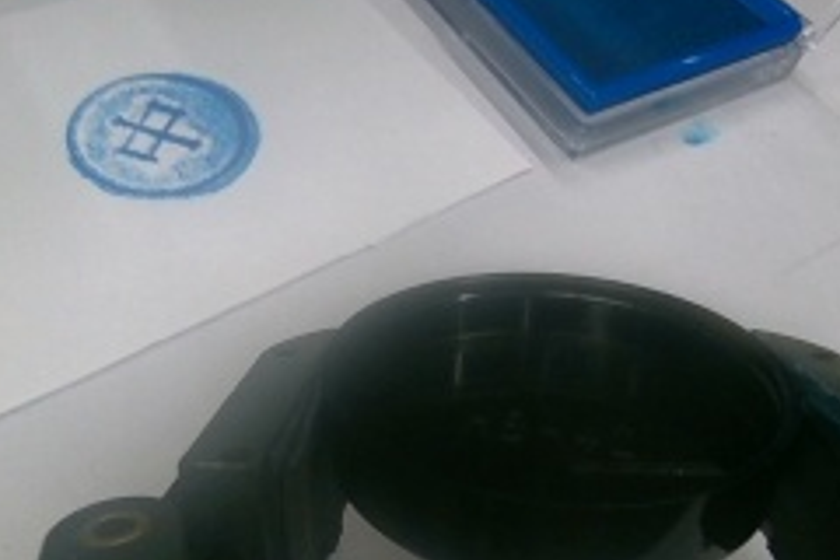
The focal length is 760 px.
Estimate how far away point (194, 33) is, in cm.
19.4
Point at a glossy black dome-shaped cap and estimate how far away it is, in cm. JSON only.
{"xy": [561, 418], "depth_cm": 9.0}
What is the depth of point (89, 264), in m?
0.154
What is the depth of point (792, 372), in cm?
8.6
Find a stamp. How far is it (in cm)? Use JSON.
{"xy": [159, 131], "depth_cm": 17.5}
